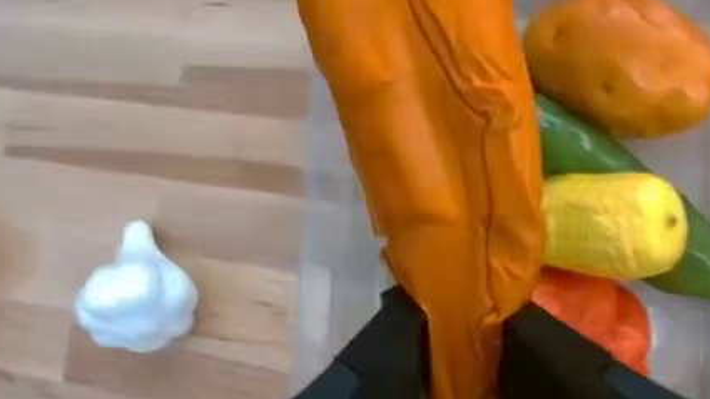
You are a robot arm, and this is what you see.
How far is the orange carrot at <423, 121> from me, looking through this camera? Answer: It's 8.8 cm away.
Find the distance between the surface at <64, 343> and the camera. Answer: Approximately 35.9 cm.
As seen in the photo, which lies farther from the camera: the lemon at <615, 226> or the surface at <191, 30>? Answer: It's the surface at <191, 30>.
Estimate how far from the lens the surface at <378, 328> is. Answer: The camera is 8.6 cm from the surface at <378, 328>.
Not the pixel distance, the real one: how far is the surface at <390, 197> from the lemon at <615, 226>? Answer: Around 13.7 cm, point to point.
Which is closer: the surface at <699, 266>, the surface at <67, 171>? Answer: The surface at <699, 266>, it seems.
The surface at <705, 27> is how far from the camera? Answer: It's roughly 27.6 cm from the lens.
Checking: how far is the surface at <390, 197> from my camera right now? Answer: About 9.1 cm.
